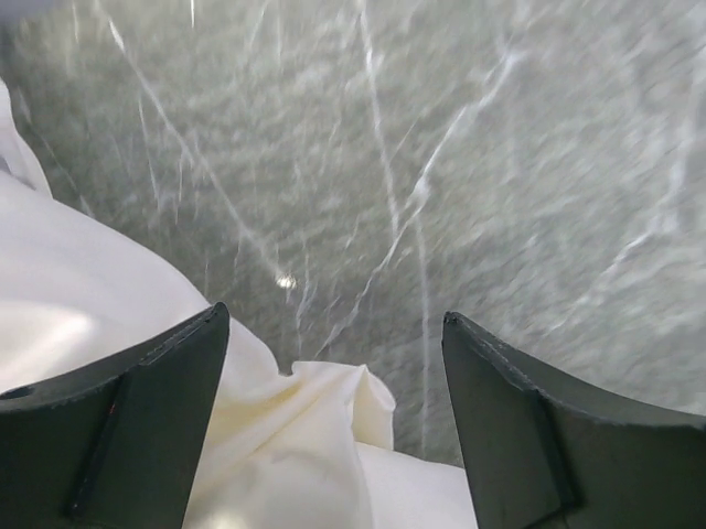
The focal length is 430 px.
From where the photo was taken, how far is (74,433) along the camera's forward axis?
6.9cm

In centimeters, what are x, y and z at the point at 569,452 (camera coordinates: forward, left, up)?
(6.3, -3.2, -2.7)

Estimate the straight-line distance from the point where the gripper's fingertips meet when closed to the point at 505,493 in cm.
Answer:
7.7

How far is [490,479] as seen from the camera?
0.099 meters

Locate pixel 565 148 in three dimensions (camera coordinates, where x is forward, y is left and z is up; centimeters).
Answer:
(37.0, -18.5, 10.3)

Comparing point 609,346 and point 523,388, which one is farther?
point 609,346

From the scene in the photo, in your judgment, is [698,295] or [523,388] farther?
[698,295]

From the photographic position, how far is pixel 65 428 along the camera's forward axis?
0.067m

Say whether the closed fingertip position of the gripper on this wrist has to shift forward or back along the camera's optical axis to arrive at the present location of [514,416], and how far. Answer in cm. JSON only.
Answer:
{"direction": "back", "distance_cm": 6.5}

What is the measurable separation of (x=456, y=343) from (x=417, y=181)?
25.6cm

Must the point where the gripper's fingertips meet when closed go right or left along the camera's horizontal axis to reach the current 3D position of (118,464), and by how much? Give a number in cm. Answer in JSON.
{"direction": "left", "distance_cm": 3.9}

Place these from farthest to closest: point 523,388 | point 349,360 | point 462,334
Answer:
1. point 349,360
2. point 462,334
3. point 523,388

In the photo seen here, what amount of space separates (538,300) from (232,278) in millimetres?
260

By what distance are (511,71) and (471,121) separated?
5.8cm

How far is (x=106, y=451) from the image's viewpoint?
3.06 inches

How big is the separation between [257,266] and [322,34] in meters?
0.208

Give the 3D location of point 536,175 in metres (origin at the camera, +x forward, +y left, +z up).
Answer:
(0.369, -0.159, 0.079)

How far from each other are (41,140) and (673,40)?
556 millimetres

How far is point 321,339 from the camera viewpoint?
36.2 centimetres

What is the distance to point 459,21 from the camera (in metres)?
0.373

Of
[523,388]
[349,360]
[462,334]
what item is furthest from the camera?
[349,360]

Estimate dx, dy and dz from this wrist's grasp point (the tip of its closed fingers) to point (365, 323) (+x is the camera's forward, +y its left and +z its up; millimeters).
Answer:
(214, -18, -29)

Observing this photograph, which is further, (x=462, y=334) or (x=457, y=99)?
(x=457, y=99)

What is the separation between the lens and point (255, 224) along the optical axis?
36.6 cm

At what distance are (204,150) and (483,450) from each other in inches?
13.38

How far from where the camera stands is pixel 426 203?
367 mm

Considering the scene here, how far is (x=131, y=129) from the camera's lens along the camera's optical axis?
1.207 feet
